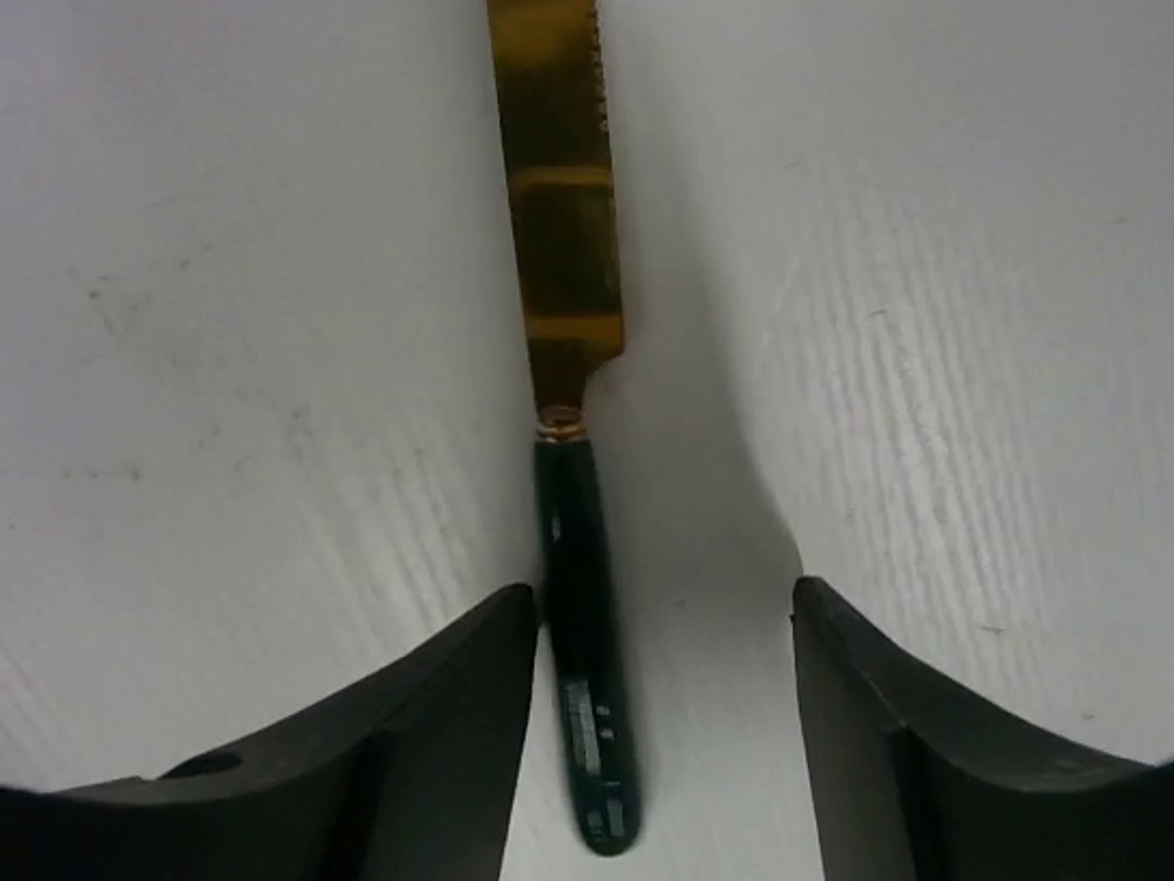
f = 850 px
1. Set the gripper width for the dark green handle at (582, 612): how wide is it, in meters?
0.011 meters
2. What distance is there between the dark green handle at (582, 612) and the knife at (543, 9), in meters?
0.094 meters
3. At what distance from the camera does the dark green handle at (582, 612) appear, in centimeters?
14.8 centimeters
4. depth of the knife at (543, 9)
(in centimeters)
12.1 centimeters
